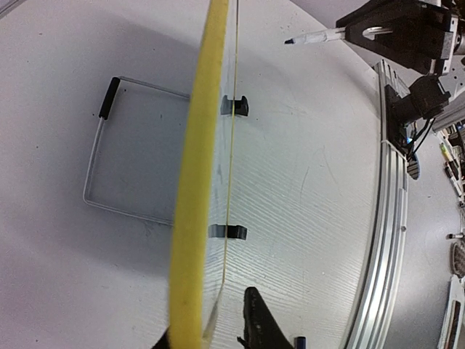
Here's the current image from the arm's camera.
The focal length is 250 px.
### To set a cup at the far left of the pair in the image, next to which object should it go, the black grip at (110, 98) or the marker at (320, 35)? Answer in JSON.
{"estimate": "the black grip"}

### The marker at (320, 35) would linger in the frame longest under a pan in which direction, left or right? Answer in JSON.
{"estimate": "right"}

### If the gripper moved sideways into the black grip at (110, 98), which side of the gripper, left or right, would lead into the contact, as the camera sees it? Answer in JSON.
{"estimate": "left"}

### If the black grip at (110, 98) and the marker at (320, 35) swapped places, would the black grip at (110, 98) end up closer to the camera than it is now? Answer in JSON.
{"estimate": "yes"}

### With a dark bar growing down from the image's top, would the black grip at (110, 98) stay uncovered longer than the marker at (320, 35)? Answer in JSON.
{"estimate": "yes"}

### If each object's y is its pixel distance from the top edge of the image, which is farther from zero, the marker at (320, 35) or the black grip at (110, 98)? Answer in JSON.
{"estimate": "the black grip"}

